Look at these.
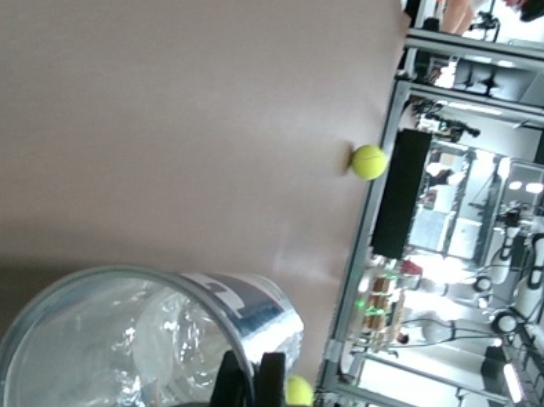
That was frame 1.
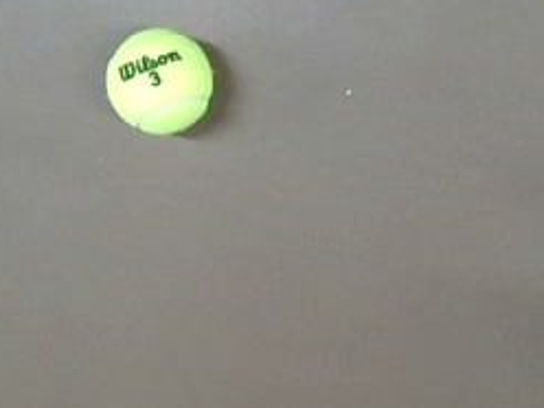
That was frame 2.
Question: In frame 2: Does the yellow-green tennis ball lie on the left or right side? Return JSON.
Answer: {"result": "left"}

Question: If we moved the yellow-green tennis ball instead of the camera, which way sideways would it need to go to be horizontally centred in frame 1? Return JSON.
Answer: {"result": "left"}

